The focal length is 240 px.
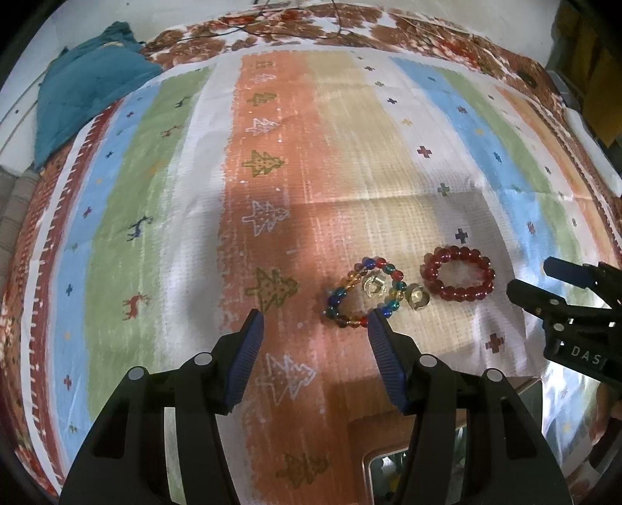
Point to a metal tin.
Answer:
(393,478)

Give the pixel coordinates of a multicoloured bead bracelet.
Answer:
(361, 293)

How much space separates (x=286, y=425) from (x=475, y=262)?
221mm

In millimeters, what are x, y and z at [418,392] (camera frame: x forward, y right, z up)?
(65, 34, -45)

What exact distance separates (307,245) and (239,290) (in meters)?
0.068

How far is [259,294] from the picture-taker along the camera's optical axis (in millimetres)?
182

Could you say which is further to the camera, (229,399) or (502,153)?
(502,153)

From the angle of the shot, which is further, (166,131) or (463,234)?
(166,131)

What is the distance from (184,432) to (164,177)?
0.271m

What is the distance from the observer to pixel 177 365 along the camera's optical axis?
0.509 feet

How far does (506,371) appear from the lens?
0.155 meters

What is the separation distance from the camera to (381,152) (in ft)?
0.813

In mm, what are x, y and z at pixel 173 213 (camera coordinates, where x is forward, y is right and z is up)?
(208, -143, 44)

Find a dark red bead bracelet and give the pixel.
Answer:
[459, 274]

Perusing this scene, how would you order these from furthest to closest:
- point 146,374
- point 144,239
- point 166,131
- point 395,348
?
1. point 166,131
2. point 144,239
3. point 395,348
4. point 146,374

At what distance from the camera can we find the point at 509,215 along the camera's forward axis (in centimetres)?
22.1

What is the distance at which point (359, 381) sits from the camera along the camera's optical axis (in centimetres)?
16.0

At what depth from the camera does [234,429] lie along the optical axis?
13.6cm

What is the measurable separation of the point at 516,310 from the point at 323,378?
8.12 inches

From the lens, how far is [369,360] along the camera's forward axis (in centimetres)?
16.7
